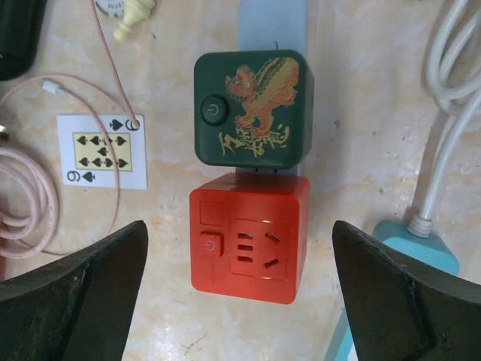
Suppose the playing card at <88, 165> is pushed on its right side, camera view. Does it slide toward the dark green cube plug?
no
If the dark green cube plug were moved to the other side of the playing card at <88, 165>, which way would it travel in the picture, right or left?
left
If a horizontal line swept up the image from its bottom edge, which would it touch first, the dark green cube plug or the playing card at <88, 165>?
the playing card
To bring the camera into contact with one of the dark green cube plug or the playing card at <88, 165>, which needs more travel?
the playing card
